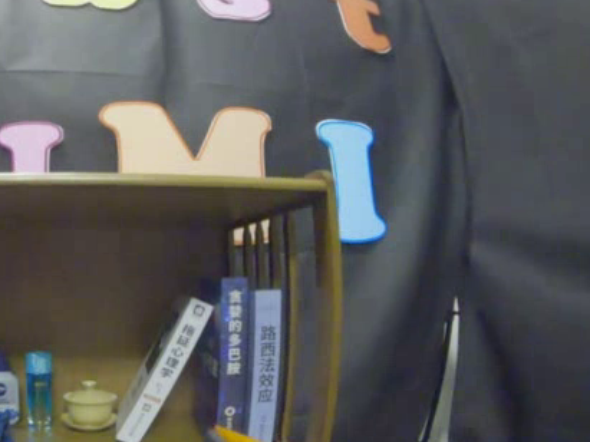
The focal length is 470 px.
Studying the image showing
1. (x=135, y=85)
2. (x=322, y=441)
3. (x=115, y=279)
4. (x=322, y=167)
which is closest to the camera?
(x=322, y=441)

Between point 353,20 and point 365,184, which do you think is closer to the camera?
point 365,184

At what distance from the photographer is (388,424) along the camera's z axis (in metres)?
1.111

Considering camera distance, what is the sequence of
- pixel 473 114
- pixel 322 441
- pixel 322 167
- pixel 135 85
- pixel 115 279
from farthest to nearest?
1. pixel 473 114
2. pixel 322 167
3. pixel 135 85
4. pixel 115 279
5. pixel 322 441

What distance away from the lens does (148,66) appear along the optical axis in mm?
902

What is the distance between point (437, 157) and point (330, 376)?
2.958 feet

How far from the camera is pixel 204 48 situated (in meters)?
0.985

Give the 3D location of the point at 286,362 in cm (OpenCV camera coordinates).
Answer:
(-0.2, 20.5, 58.9)

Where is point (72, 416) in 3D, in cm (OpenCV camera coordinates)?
(-30.8, 33.8, 58.3)

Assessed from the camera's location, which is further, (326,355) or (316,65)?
(316,65)

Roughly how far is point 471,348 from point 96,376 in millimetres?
1039

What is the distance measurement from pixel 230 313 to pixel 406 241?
0.643m

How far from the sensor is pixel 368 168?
3.612 feet

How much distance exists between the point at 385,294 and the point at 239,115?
54.8 cm

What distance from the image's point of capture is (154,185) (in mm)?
458

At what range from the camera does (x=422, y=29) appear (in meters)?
1.427

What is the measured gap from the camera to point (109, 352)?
71.3 centimetres

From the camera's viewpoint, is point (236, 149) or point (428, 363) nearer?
point (236, 149)

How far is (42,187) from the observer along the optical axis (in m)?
0.412

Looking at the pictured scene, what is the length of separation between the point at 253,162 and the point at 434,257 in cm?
57.3

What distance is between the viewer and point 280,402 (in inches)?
22.83

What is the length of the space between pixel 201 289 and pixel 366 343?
1.621ft

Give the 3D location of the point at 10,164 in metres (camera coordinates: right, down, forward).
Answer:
(-0.502, -0.130, 0.733)
